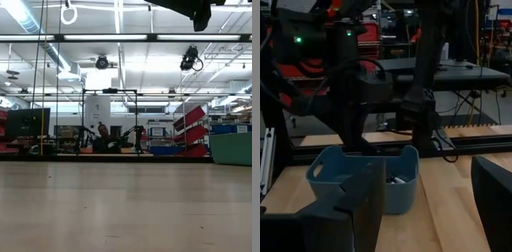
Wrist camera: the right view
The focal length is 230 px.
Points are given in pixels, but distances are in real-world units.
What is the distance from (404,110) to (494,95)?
12.222ft

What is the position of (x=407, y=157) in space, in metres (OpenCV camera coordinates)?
(0.048, 0.068, 0.502)

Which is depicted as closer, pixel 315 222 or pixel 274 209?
pixel 315 222

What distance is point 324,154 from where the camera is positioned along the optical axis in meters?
0.485

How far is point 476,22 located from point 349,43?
0.886 metres

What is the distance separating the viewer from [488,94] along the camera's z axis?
3.868 m

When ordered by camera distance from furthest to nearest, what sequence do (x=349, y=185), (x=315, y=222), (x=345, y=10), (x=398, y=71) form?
(x=398, y=71)
(x=345, y=10)
(x=349, y=185)
(x=315, y=222)

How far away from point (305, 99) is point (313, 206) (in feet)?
1.019

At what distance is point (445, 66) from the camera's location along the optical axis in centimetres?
105.5

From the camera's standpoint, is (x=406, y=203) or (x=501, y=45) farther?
(x=501, y=45)

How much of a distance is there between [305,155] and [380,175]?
0.560 meters

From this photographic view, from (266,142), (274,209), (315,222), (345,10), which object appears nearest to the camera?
(315,222)

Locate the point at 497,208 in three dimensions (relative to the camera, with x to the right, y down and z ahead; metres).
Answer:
(0.038, 0.028, 0.076)

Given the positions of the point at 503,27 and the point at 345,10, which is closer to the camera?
the point at 345,10

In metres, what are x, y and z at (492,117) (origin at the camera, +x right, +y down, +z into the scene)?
(1.419, -0.117, 2.961)

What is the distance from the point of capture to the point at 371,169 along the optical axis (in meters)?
0.090

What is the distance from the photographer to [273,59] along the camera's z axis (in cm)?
49.9

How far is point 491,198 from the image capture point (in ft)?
0.260

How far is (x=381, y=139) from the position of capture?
697 millimetres

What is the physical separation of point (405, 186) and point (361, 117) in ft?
0.468

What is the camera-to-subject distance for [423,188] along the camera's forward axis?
0.485 metres

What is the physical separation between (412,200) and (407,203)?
0.034ft

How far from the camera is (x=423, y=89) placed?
0.539 metres
